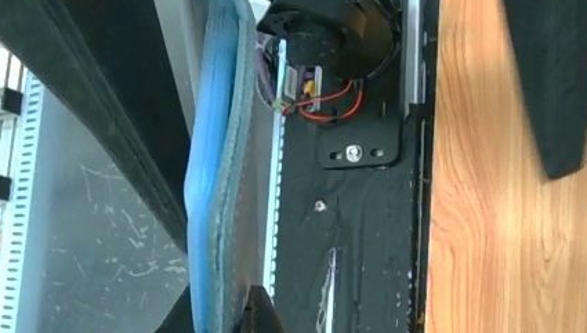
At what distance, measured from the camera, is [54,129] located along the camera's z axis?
0.69 meters

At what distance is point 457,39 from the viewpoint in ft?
1.55

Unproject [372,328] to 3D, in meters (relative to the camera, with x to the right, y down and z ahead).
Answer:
(0.060, 0.123, 0.447)

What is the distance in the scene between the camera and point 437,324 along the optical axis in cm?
42.5

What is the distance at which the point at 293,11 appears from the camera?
376mm

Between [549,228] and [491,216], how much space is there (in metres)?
0.04

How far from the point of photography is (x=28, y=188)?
692mm

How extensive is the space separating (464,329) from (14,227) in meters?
0.53

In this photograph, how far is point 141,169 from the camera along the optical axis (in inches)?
4.78

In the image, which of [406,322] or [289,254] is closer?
[406,322]

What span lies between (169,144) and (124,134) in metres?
0.02

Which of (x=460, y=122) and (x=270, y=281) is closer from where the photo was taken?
(x=460, y=122)

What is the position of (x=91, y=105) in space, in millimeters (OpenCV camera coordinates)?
(-38, -11, 111)

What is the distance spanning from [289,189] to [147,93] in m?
0.39

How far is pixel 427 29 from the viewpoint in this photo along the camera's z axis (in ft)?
1.60

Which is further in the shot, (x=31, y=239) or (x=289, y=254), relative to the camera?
(x=31, y=239)

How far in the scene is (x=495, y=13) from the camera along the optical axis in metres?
0.46

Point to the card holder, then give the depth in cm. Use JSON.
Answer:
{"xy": [210, 169], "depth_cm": 9.1}
